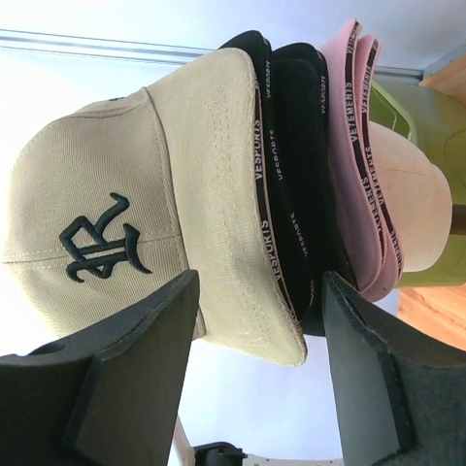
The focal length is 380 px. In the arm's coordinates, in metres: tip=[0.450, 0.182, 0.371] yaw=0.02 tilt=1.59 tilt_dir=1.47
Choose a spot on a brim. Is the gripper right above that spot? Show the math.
Brim: pixel (204, 102)
Going straight down, the gripper lands at: (259, 280)
Gap right in the image: about 0.036 m (as if seen from straight overhead; perspective puts the point's pixel left of the landing spot)
Gap up in the image: about 0.073 m
Image right, in the arm's axes = (cos(yaw), sin(yaw)) = (cos(0.02), sin(0.02)) = (1.000, 0.020)
Image up, in the arm's axes = (-sin(yaw), cos(yaw)) = (-0.020, 1.000)
Move = gap right * image right + gap up * image up = 0.036 * (1.000, 0.020) + 0.073 * (-0.020, 1.000) = (0.035, 0.074) m
Goal = tip + move = (0.450, 0.182) + (0.035, 0.074) = (0.485, 0.256) m
Distance to move = sqrt(0.035^2 + 0.074^2) = 0.082 m
Lined up (within 0.02 m)? 0.082 >= 0.02, so no
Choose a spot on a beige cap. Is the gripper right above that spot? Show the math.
Beige cap: pixel (416, 186)
Going straight down, the gripper lands at: (259, 280)
Gap right in the image: about -0.014 m (as if seen from straight overhead; perspective puts the point's pixel right of the landing spot)
Gap up in the image: about 0.100 m
Image right, in the arm's axes = (cos(yaw), sin(yaw)) = (cos(0.02), sin(0.02)) = (1.000, 0.020)
Image up, in the arm's axes = (-sin(yaw), cos(yaw)) = (-0.020, 1.000)
Move = gap right * image right + gap up * image up = -0.014 * (1.000, 0.020) + 0.100 * (-0.020, 1.000) = (-0.016, 0.100) m
Goal = tip + move = (0.450, 0.182) + (-0.016, 0.100) = (0.434, 0.282) m
Distance to move = sqrt((-0.016)^2 + 0.100^2) = 0.101 m
Lined up (within 0.02 m)? 0.101 >= 0.02, so no
